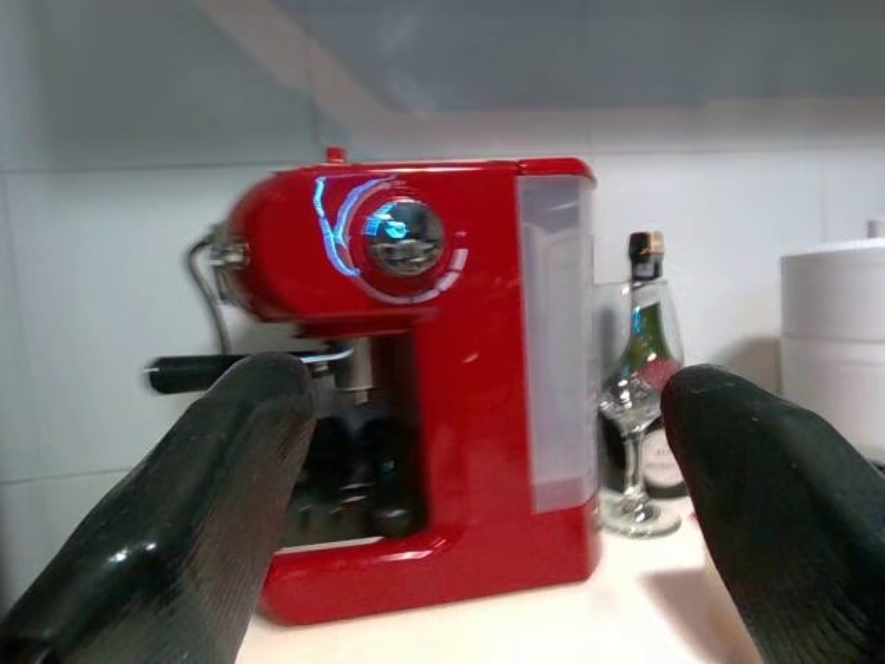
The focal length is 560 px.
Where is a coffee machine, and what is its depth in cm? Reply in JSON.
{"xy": [434, 277], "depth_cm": 33.5}
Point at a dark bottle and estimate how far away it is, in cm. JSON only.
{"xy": [650, 356], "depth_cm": 49.0}
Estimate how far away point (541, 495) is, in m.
0.362
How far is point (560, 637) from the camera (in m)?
0.313
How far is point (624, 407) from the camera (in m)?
0.458
